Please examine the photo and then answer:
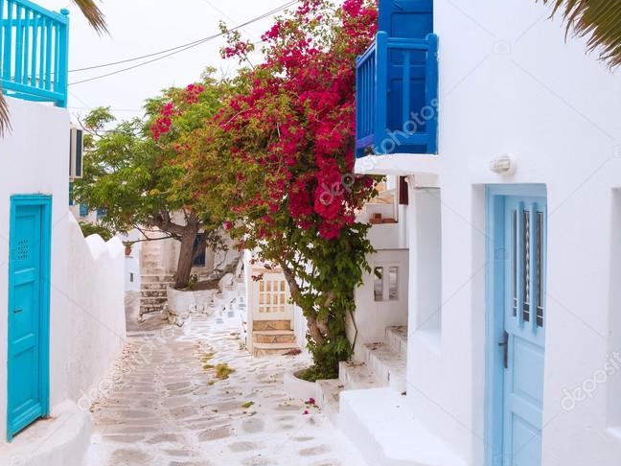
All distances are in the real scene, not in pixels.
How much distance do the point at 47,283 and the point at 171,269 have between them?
18.8 m

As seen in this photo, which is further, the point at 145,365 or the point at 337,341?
the point at 145,365

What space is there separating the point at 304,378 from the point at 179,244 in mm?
16965

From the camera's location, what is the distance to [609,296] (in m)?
3.89

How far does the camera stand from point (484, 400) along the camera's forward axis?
18.4ft

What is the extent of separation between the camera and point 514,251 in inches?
212

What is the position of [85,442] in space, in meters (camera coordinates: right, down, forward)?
(-2.10, 1.95, 7.05)

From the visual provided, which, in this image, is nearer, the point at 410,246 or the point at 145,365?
the point at 410,246

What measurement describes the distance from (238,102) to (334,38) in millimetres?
1487

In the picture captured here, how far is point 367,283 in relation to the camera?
32.4 feet

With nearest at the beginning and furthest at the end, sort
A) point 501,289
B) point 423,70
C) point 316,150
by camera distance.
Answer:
point 501,289 → point 423,70 → point 316,150

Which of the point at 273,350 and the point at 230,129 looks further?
the point at 273,350

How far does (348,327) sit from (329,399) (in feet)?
5.12

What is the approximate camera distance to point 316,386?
30.8 ft

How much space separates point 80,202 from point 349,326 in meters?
13.2

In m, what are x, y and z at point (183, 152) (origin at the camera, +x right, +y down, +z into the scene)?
(-1.79, -1.13, 10.46)

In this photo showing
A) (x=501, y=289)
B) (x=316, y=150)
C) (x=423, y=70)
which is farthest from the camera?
(x=316, y=150)

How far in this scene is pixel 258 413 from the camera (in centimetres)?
865

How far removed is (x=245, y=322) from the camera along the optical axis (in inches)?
639

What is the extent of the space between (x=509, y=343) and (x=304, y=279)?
479cm

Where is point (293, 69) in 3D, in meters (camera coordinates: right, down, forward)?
(-0.20, -1.99, 8.97)

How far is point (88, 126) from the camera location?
77.6ft

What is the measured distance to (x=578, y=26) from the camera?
7.77 feet
